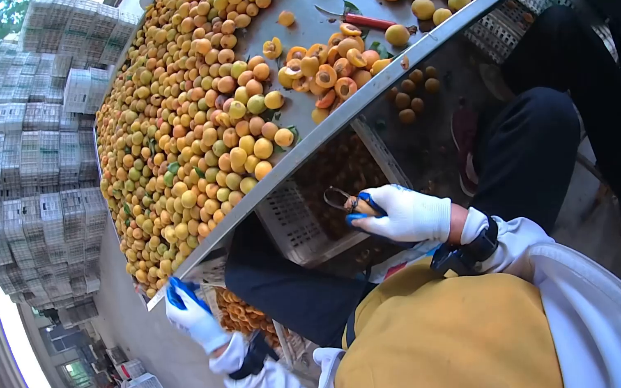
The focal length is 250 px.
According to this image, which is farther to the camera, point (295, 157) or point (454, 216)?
point (295, 157)

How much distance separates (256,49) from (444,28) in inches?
15.52

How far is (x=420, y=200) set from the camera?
0.29 meters

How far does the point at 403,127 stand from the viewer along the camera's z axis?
735mm

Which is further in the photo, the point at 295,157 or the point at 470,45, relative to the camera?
the point at 470,45

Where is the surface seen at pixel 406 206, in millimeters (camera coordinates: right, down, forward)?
(118, 15, 295)

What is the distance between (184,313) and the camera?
33.0 centimetres

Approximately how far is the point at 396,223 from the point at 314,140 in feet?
0.60

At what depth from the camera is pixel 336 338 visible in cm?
47.4

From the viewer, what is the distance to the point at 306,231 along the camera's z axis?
0.79 metres

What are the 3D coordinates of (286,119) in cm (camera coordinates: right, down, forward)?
(-4.7, -14.6, 47.8)

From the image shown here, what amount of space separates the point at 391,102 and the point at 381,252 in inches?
19.92

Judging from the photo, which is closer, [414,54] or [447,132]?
[414,54]

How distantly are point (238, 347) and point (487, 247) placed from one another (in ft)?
1.29

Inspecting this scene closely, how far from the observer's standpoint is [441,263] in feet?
0.91

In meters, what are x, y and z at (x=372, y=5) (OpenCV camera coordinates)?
(0.113, -0.358, 0.368)

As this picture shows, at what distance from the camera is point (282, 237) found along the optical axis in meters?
0.69

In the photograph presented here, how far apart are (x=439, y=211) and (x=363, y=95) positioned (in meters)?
0.20

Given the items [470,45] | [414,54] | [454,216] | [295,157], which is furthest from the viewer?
[470,45]

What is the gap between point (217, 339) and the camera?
32.5cm

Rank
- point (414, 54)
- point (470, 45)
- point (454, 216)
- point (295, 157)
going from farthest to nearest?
point (470, 45) → point (295, 157) → point (414, 54) → point (454, 216)

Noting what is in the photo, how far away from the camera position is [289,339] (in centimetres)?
75.2

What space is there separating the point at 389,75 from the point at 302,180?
0.58m
